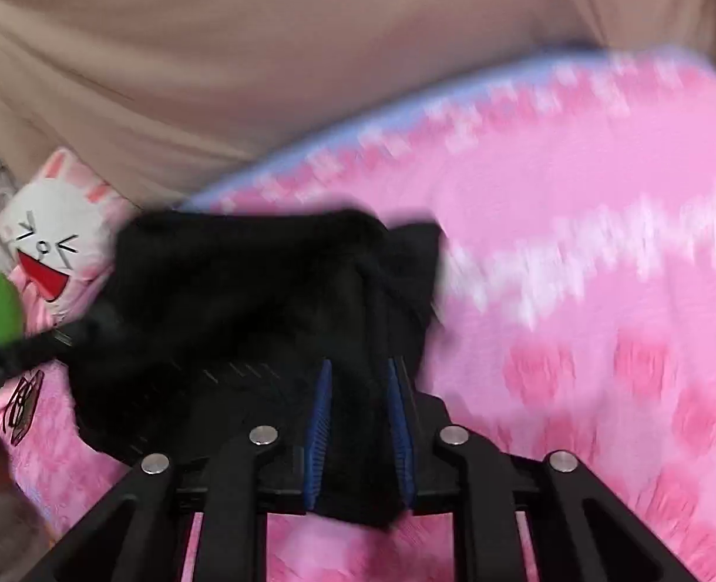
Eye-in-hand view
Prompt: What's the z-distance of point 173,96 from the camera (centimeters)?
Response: 48.7 centimeters

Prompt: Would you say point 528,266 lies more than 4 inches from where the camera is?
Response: yes

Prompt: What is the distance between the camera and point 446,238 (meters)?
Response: 0.269 meters

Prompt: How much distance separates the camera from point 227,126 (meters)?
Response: 0.560 meters

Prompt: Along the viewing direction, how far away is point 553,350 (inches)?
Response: 6.7 inches

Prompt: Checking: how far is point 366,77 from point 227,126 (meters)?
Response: 0.264 meters

